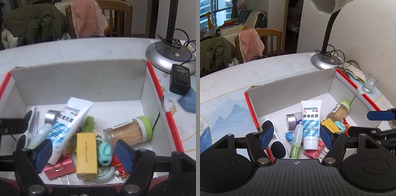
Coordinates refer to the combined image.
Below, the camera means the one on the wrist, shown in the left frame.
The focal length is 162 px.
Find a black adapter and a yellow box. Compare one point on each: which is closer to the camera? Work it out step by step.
Black adapter: pixel (180, 83), depth ≈ 33.5 cm
Yellow box: pixel (86, 155), depth ≈ 23.3 cm
Comparison: 23.3 < 33.5
Closer to the camera: yellow box
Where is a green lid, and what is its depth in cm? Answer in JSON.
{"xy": [147, 128], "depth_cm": 25.9}
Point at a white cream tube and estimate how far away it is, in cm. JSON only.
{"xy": [71, 124], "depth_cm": 25.5}
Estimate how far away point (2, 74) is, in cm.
48.7
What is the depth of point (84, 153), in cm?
23.6
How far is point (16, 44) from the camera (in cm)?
120.3
